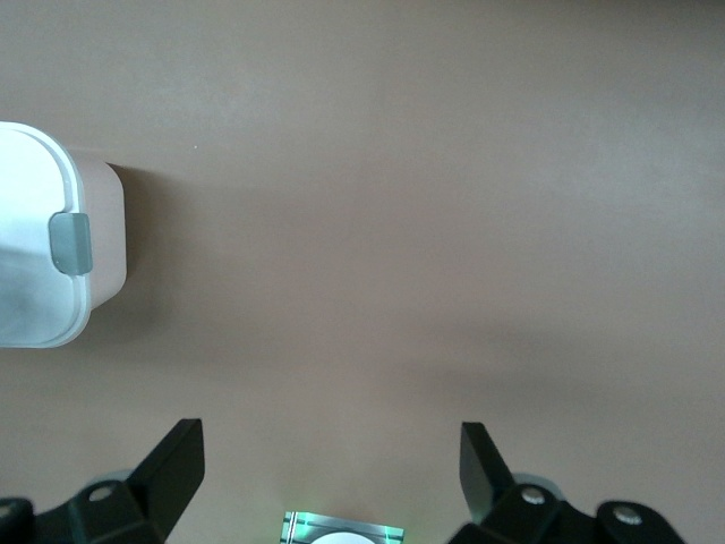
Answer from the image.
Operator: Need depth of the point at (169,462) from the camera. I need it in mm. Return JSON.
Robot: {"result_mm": 123}
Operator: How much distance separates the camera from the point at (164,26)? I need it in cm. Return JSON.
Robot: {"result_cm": 55.0}
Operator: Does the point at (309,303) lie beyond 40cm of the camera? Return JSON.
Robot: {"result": true}
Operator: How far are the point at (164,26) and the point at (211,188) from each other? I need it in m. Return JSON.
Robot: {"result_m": 0.207}
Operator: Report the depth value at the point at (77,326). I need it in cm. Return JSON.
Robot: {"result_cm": 48.3}
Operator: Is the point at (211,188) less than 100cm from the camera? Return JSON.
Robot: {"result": true}
